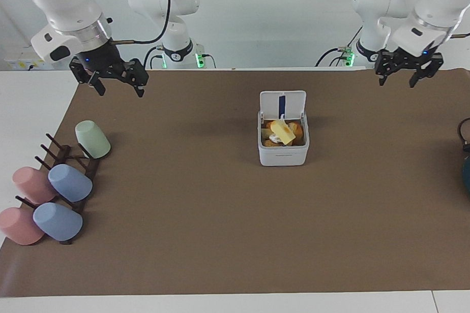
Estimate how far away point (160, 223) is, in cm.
87.9
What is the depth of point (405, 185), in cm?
95.9
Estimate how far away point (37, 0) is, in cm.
48.8
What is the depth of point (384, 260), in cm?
83.1
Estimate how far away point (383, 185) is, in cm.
96.2
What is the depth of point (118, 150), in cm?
101.3
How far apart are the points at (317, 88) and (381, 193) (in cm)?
46.2
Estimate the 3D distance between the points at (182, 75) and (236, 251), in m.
0.705
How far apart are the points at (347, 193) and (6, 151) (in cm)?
108.4
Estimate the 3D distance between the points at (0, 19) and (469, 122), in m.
2.322
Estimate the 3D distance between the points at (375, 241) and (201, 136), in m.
0.628
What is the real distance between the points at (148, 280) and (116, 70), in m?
0.525
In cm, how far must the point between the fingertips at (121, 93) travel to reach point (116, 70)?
9.4
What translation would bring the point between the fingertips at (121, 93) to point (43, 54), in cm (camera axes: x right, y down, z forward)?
-3.4, -4.3, -20.2
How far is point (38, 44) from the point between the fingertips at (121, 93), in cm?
21.0
